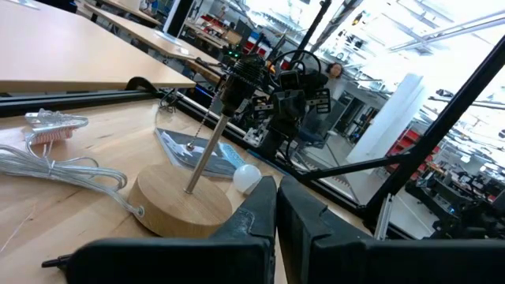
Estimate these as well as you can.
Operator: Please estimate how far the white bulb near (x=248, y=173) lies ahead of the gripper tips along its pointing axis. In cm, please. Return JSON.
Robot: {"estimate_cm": 36.6}
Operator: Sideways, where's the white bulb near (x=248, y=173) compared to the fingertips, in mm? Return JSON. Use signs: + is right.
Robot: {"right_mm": -24}
